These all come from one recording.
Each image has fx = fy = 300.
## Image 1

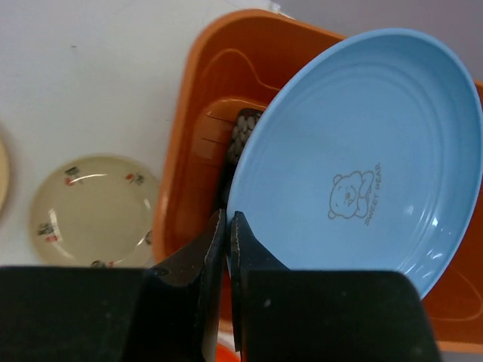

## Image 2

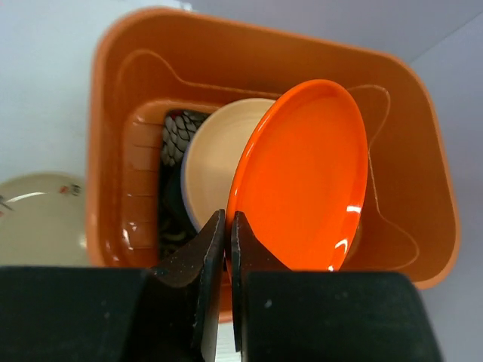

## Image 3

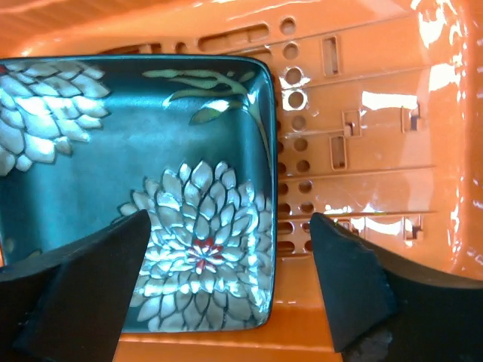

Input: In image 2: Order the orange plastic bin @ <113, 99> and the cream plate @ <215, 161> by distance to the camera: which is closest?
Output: the orange plastic bin
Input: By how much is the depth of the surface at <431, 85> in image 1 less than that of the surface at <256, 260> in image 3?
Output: 4.8cm
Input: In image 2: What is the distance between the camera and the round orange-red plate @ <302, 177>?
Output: 20.1cm
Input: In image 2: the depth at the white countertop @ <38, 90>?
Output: 37.0cm
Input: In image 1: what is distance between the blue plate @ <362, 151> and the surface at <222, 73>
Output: 21.5cm
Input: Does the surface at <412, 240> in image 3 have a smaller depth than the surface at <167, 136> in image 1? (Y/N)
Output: Y
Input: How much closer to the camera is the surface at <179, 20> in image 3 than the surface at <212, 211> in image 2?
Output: 12.2cm
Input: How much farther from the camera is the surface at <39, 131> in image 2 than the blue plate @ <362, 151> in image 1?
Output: 18.8cm
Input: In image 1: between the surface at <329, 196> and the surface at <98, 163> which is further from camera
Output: the surface at <98, 163>
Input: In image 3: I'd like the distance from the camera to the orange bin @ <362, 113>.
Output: 19.6cm
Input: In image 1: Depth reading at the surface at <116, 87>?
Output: 38.9cm
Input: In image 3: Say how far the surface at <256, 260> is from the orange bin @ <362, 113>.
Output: 12.6cm
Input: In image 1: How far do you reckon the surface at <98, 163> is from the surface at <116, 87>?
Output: 10.9cm
